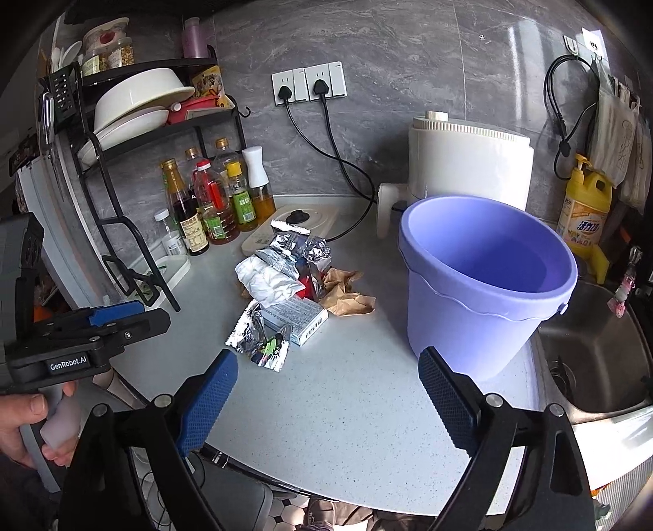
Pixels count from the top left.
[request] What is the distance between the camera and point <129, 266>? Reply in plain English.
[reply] About 48.3 cm.
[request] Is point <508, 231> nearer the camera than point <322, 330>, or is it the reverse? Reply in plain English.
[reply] Point <508, 231>.
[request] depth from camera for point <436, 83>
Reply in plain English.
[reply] Roughly 36.3 cm.
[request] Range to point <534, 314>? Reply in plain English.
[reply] About 13.7 cm.
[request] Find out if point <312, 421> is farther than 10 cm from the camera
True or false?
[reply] true
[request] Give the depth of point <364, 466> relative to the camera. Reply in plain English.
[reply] Depth: 20.2 cm.
